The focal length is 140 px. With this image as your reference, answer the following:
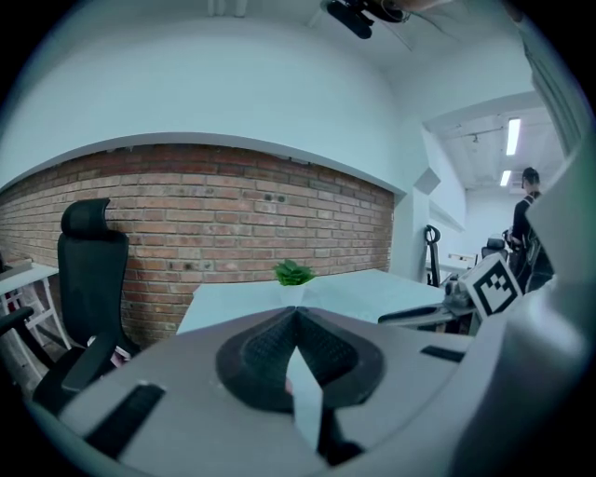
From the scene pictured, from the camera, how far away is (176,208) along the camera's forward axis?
0.519 metres

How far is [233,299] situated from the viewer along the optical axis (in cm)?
49.9

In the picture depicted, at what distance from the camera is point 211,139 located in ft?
1.554

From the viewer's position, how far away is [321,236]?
0.831m

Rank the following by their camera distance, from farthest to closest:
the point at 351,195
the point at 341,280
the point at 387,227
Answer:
1. the point at 387,227
2. the point at 351,195
3. the point at 341,280

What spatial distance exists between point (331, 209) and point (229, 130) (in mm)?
673

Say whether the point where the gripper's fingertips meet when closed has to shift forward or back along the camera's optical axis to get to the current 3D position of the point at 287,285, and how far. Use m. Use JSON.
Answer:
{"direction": "forward", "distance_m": 0.356}

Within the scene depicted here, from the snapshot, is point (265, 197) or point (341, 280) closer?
point (265, 197)

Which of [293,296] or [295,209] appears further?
[295,209]

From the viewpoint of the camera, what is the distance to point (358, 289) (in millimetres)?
654

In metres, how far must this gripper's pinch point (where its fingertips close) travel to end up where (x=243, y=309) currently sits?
0.426

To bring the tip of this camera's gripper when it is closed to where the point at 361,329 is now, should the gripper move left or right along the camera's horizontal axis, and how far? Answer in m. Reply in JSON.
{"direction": "right", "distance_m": 0.028}

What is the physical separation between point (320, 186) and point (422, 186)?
3.327ft

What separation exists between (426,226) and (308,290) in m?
1.298

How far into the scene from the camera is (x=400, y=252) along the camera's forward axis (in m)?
1.080

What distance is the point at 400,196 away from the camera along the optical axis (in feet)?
3.492

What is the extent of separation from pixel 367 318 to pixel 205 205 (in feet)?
2.629

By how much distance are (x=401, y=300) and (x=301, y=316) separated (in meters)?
0.655

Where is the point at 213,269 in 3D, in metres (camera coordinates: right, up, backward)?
(-0.394, -0.147, -0.605)

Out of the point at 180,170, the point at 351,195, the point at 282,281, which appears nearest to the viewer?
the point at 282,281

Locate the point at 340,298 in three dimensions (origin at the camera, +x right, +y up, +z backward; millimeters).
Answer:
(186, -255, -559)

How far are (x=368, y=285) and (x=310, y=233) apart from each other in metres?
0.436

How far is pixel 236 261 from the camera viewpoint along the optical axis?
2.124 feet

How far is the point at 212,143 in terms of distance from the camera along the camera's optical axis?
20.07 inches

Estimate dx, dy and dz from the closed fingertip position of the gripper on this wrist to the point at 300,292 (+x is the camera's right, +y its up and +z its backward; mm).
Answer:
(5, -137, -375)

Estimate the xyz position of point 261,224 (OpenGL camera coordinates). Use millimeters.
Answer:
(-176, 69, -685)

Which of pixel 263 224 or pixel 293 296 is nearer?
pixel 293 296
